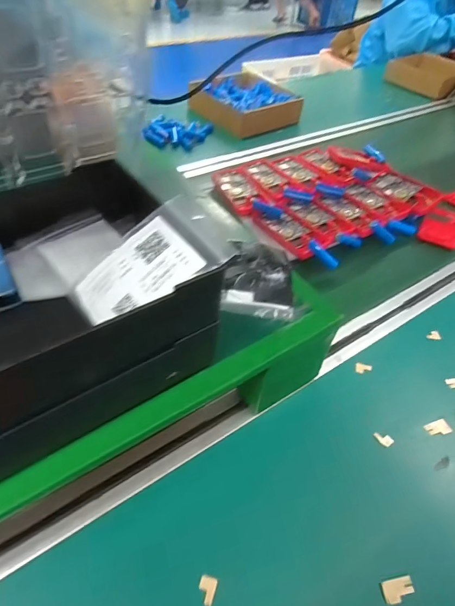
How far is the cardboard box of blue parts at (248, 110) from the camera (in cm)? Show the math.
Opposite edges: (210, 83), (296, 124)
Physical size ≈ 22.6 cm
Apparent size = sqrt((296 - 210)^2 + (124 - 83)^2) = 95 px
Focal length ≈ 400 px
Depth = focal length * physical size / apparent size = 400 * 22.6 / 95 = 95.2 cm
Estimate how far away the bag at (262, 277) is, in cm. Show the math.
Opposite edges: (220, 307), (303, 308)
Physical size ≈ 8.6 cm
Apparent size = sqrt((303 - 220)^2 + (308 - 307)^2) = 83 px
Depth = focal length * physical size / apparent size = 400 * 8.6 / 83 = 41.4 cm
